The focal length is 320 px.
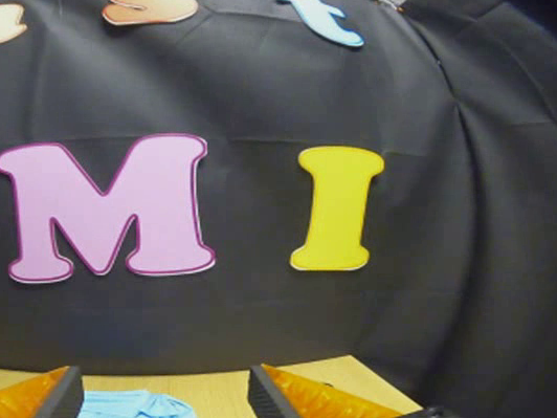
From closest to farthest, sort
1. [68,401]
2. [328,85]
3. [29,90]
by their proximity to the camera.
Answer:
[68,401], [29,90], [328,85]

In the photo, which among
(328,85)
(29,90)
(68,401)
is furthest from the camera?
(328,85)

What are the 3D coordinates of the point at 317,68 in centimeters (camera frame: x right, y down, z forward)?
(11.7, -33.8, 60.4)

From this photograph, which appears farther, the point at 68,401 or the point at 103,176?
the point at 103,176

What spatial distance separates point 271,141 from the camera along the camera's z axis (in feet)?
1.90

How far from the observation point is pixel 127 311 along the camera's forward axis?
0.51 metres

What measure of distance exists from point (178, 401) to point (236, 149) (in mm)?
560

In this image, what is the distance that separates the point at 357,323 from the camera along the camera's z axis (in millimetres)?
720

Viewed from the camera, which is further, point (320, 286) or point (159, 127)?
point (320, 286)

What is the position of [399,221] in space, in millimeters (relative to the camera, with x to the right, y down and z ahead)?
(298, 19, 706)

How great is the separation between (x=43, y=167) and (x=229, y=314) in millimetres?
473

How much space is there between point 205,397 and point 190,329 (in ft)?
0.58

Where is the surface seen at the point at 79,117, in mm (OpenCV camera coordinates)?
(-319, -194, 445)

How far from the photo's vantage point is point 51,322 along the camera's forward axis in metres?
0.46

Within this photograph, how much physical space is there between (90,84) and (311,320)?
696mm

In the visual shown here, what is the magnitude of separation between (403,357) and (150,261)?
709 mm

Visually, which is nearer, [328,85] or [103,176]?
[103,176]

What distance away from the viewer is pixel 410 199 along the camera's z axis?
709 millimetres

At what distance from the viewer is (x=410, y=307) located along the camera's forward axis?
2.379ft

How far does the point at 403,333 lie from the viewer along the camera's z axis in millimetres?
721

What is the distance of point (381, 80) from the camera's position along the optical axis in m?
0.67

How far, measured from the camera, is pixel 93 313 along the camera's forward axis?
1.598 ft

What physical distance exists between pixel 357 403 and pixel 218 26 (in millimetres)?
664
